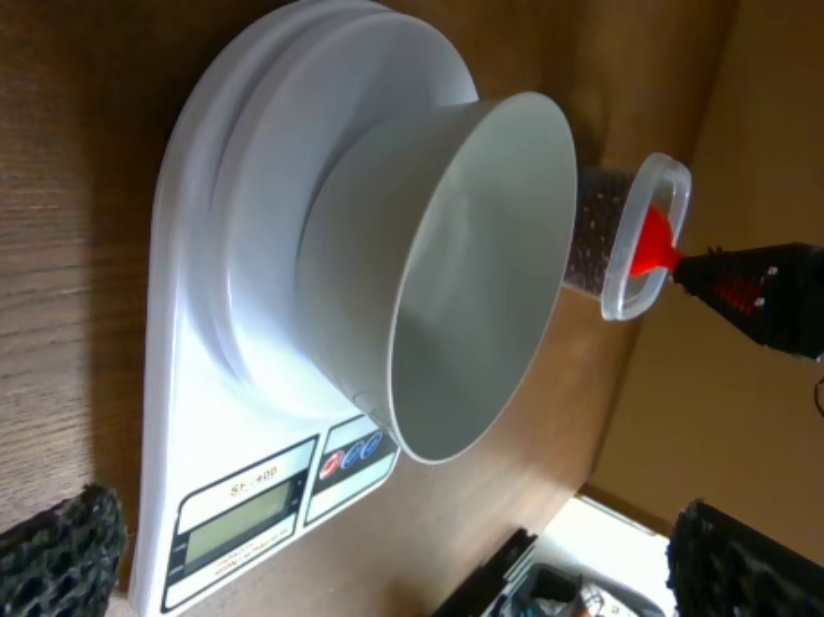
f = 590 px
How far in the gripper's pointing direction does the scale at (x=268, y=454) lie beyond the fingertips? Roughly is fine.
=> Approximately 105 mm
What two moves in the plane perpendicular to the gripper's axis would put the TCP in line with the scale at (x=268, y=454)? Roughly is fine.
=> Left 52 mm / down 69 mm
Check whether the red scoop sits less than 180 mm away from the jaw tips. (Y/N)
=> N
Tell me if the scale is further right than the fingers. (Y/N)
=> N
